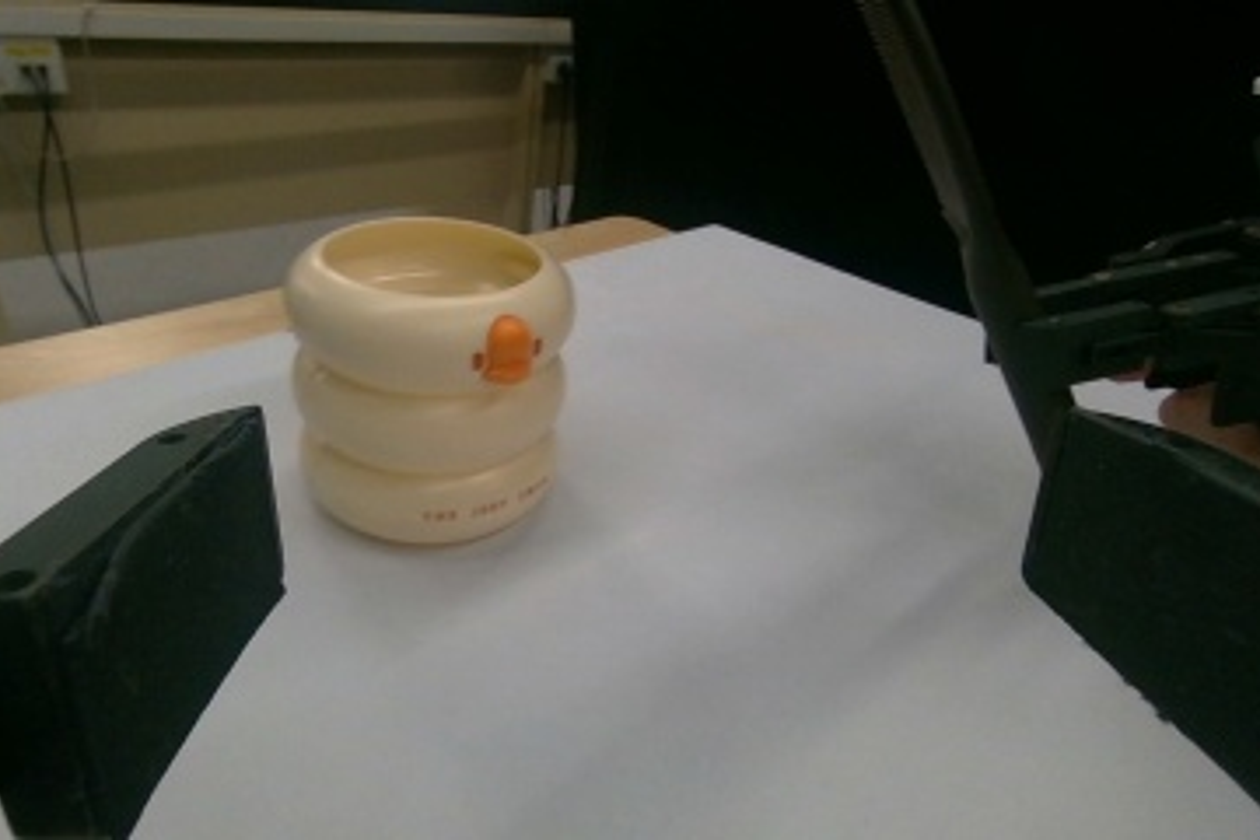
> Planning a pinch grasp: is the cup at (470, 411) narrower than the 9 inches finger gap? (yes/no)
yes
